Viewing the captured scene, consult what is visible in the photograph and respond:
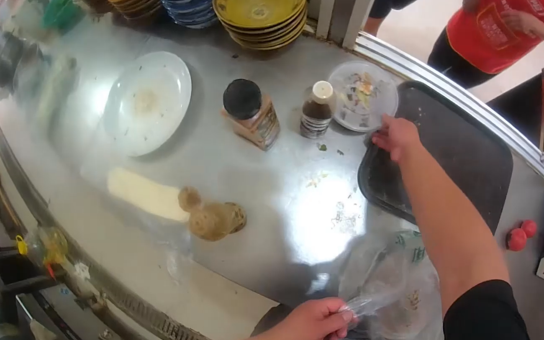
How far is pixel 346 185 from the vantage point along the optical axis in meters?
0.577

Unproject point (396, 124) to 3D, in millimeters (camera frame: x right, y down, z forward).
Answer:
(243, -90, 459)

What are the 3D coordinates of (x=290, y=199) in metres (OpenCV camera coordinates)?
(0.041, 0.066, 0.581)

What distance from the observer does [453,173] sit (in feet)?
1.811

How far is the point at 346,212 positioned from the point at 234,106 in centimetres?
34.7

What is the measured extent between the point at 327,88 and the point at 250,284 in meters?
0.462

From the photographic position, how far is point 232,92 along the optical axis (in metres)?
0.397

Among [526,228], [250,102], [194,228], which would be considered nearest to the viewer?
[194,228]

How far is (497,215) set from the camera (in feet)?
1.661

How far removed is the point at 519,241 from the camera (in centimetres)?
45.3

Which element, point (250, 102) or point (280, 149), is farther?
point (280, 149)

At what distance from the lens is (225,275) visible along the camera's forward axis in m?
0.571

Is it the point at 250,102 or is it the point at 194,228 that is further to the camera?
the point at 250,102

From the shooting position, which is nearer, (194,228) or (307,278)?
(194,228)

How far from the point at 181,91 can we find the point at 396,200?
592 millimetres

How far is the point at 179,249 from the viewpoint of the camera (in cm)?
56.3

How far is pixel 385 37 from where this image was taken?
4.120 feet

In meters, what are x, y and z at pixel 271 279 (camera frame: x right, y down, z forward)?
(-0.007, 0.255, 0.565)

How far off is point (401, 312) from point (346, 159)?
15.08 inches

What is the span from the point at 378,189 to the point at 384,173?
0.044m

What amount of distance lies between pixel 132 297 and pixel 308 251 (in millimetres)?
1439

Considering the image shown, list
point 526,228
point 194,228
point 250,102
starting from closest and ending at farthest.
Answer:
point 194,228 → point 250,102 → point 526,228

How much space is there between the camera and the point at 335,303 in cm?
33.4
